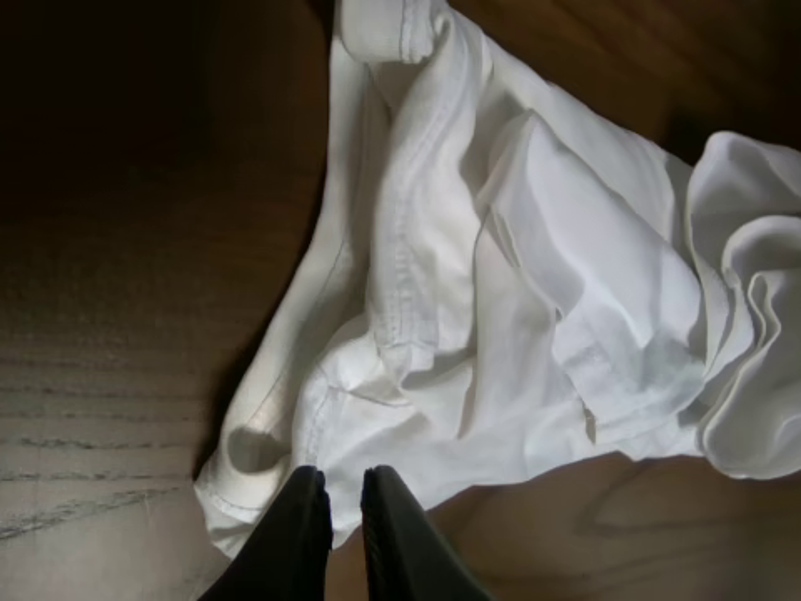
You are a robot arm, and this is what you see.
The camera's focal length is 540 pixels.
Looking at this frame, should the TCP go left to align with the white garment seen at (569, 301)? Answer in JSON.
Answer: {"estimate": false}
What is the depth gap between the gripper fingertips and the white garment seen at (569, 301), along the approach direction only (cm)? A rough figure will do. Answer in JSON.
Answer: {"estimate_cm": 9}
